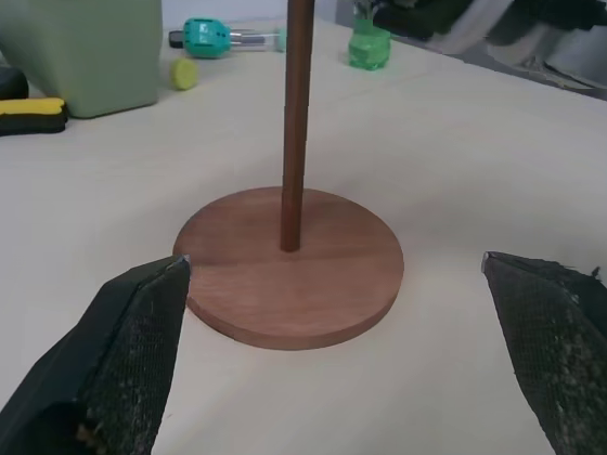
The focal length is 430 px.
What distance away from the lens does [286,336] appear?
20.5 centimetres

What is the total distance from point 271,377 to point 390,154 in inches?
10.10

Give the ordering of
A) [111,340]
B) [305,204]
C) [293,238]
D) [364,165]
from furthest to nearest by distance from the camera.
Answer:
[364,165], [305,204], [293,238], [111,340]

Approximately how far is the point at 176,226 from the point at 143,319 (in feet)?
0.714

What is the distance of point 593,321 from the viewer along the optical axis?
0.216 feet

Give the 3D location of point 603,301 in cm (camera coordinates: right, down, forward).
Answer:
(4.9, 1.2, 7.0)

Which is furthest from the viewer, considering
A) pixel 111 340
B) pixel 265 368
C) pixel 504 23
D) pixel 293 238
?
pixel 293 238

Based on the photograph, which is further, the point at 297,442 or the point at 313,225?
the point at 313,225

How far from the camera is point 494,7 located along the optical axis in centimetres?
15.9

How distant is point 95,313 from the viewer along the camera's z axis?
0.069 m

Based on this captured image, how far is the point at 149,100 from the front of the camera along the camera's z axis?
1.455 ft

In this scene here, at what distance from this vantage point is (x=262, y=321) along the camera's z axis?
0.696ft

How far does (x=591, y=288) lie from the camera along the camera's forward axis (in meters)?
0.072

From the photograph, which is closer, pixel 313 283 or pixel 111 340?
pixel 111 340

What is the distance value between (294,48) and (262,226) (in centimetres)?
11.9

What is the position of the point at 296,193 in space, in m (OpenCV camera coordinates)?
(-0.004, -0.018, 0.233)

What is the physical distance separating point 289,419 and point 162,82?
1.459ft

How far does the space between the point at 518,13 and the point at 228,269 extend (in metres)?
0.182

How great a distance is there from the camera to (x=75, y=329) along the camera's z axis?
0.066 m

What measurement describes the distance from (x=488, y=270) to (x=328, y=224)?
180 millimetres

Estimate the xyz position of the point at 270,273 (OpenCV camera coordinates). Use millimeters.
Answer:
(-19, 26, 240)

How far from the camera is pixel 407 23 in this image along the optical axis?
16.9cm

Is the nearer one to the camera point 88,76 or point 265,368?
point 265,368
